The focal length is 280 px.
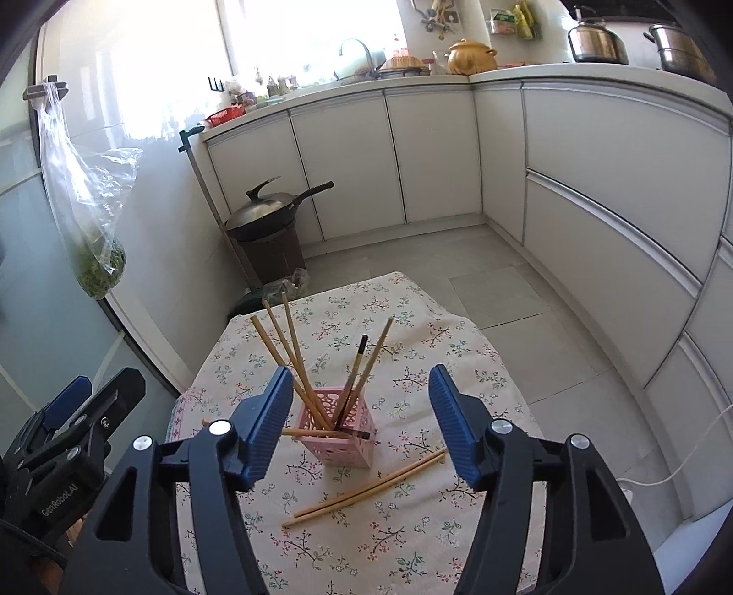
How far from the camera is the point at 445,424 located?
92 millimetres

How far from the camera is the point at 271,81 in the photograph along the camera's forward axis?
4.113 ft

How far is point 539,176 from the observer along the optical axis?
0.732 m

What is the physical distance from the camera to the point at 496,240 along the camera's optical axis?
1224 mm

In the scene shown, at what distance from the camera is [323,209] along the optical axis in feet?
4.074

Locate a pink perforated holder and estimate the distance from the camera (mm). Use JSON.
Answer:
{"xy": [339, 453], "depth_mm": 308}

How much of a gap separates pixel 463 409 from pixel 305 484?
1.124 ft

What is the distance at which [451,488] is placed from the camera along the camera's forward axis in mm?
286

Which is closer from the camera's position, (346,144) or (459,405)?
(459,405)

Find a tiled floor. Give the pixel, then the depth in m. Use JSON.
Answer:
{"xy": [481, 266], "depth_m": 1.087}

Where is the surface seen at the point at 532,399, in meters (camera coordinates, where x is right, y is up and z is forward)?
(0.438, -0.248, 0.599)

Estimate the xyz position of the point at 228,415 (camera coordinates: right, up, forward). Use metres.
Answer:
(-0.242, -0.204, 0.442)

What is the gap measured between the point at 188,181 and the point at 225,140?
11.20 inches

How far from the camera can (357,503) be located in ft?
0.970

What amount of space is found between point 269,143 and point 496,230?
1.130m

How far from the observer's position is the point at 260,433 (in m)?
0.079

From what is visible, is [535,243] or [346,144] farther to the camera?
[346,144]

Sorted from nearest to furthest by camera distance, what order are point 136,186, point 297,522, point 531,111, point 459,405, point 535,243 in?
point 459,405 < point 297,522 < point 136,186 < point 531,111 < point 535,243

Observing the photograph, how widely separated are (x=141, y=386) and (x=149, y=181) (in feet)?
2.776
